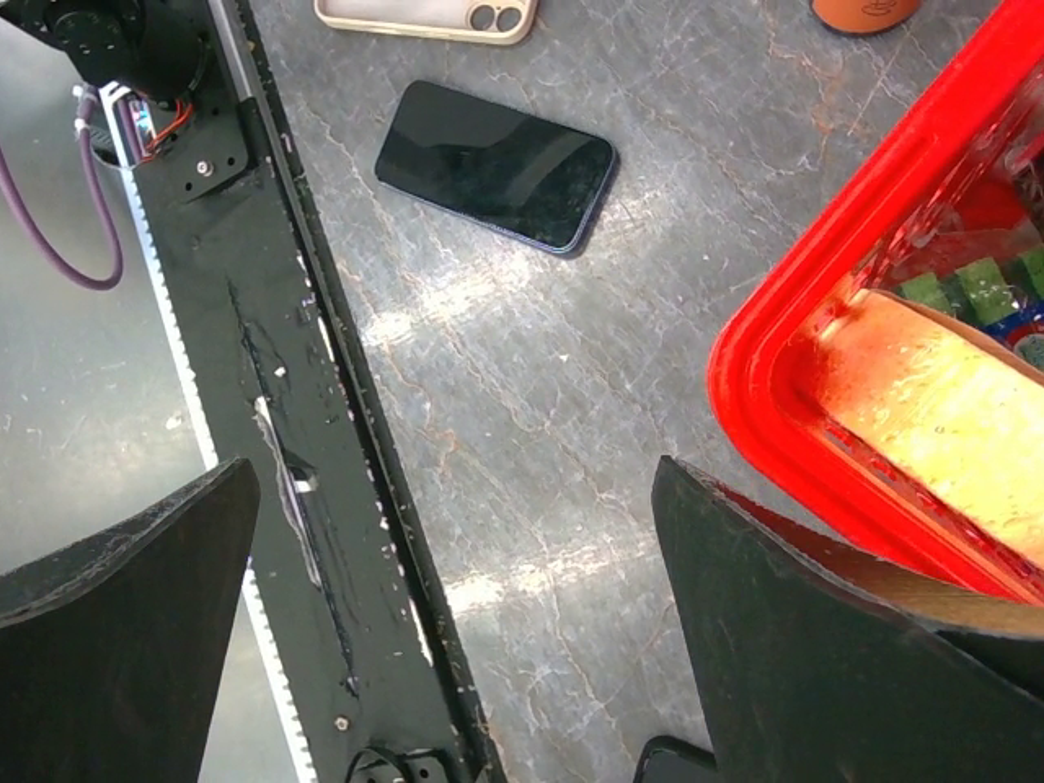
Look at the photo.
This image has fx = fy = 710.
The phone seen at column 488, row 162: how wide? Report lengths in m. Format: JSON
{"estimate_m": 0.069}
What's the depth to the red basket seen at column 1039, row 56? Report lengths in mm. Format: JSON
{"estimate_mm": 138}
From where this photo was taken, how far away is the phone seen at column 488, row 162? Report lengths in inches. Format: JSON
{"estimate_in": 16.8}
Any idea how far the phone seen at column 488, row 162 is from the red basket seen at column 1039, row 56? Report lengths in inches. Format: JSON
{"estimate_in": 12.4}
